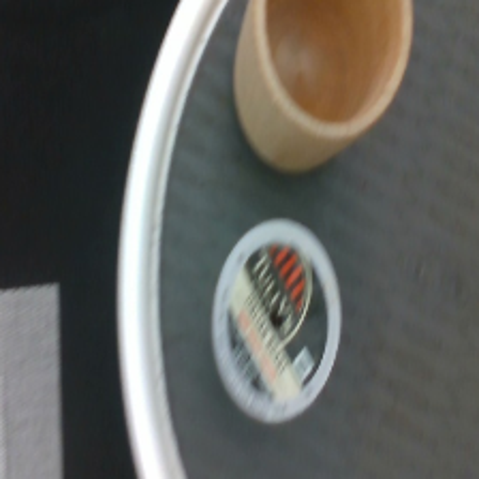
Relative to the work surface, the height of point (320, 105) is 1.5 cm.
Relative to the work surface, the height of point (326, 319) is 3.9 cm.
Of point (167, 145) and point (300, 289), point (167, 145) is lower.
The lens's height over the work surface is 24.9 cm.
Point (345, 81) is 2.1 cm above the work surface.
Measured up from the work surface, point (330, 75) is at 1.5 cm.
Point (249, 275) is 3.9 cm above the work surface.
